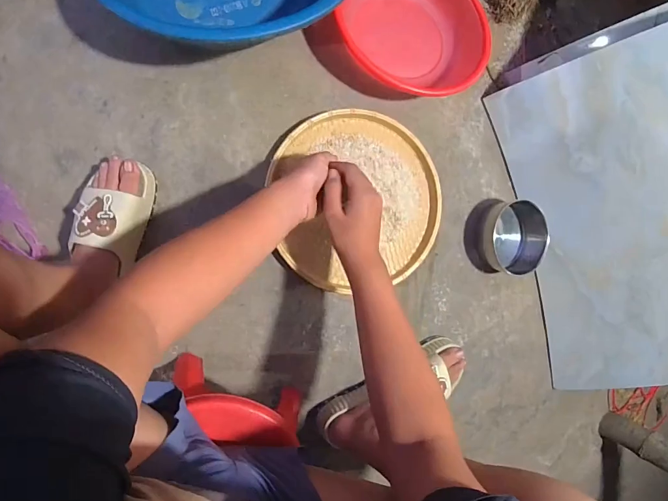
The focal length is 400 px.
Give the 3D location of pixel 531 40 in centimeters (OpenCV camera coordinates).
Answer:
(41.0, -39.5, 64.7)

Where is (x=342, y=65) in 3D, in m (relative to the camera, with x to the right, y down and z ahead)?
(0.021, -0.287, 0.581)

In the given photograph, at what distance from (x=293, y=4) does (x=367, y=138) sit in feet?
0.829

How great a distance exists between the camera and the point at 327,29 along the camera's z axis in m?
0.573

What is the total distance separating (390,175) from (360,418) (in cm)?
35.5

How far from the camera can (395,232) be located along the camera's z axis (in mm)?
607

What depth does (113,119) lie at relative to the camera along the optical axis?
1.645 feet

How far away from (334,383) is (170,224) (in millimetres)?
346

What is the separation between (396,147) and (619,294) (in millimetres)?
474

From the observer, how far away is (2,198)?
447mm

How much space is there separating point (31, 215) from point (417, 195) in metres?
0.600

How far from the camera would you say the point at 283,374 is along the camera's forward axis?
1.950 ft

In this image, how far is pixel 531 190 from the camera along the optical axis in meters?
0.627

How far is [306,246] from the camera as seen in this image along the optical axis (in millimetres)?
583

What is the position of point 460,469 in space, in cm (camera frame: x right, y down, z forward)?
(12.3, 20.0, 31.8)

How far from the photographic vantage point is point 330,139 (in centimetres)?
57.8

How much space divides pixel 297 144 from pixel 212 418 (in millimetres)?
389

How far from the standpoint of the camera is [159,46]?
50.5cm
